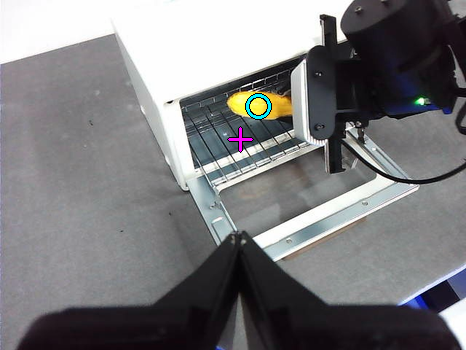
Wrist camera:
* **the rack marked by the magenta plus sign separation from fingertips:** 39 centimetres
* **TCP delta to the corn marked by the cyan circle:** 2 centimetres to the right, then 2 centimetres up, then 26 centimetres forward
